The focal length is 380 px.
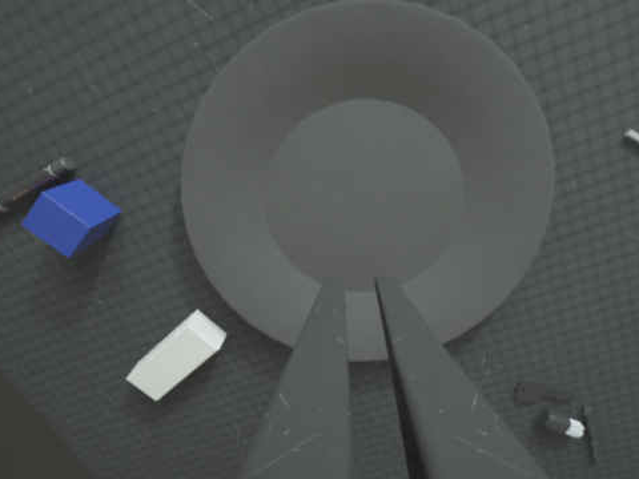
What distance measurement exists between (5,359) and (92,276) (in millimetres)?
128

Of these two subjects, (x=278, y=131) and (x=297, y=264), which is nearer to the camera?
(x=278, y=131)

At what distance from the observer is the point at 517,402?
32.3cm

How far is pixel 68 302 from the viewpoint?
31.4cm

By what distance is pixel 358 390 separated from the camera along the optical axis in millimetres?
329

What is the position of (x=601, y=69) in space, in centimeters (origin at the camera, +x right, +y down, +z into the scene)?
(17.4, -10.4, 22.6)

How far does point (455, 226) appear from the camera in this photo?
10.41 inches

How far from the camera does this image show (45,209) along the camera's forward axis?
0.244 m

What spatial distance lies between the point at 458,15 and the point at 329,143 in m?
0.106

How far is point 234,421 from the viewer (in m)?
0.351

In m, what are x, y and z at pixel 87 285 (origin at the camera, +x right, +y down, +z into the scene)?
(-0.183, 0.036, 0.307)

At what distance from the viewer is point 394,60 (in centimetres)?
22.1

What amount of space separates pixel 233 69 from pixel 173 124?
2.44 inches

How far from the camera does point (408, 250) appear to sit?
0.897 feet

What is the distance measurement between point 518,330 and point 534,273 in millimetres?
51
